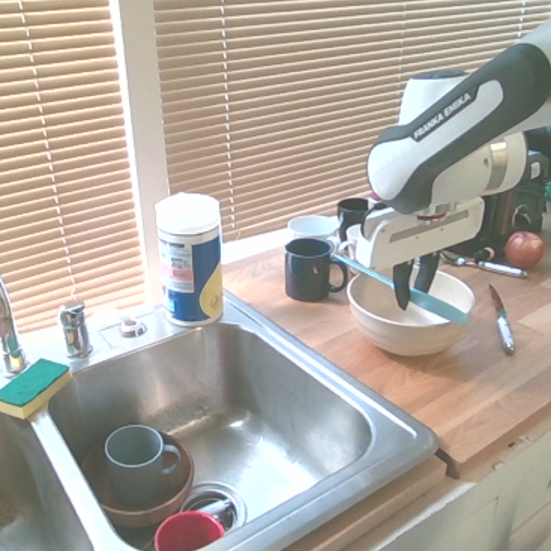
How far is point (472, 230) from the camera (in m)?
0.851
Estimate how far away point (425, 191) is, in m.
0.627
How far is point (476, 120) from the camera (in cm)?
53.0
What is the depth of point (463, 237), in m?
0.850
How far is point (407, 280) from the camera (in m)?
0.852
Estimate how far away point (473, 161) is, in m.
0.636
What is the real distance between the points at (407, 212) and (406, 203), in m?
0.017
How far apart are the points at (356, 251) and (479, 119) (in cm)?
31.4
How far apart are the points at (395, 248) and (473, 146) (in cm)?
27.6
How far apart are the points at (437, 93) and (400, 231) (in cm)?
18.9
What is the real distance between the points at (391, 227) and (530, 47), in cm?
32.9
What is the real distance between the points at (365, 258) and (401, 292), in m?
0.113
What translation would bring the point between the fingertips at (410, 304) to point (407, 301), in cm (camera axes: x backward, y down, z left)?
2.4, -0.7, 1.3
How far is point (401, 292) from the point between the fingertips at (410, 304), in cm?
4.2
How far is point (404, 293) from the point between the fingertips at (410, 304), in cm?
4.4
